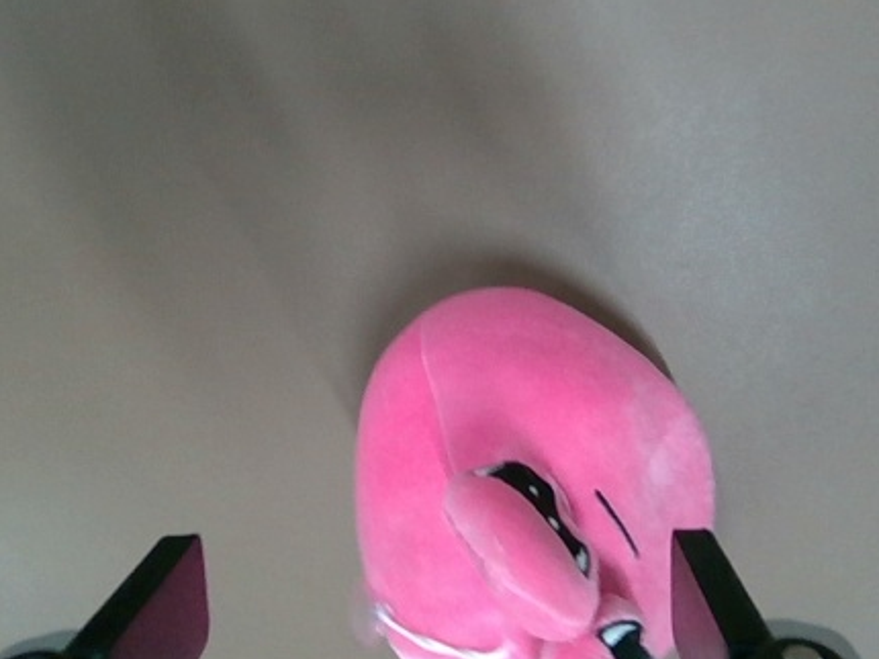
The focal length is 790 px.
With respect to the gripper tips, the lateral displacement of the plush seen at (528, 520) is 0.023 metres to the right.
The remaining forward travel before the fingers are even with the plush seen at (528, 520) is 0.083 metres.
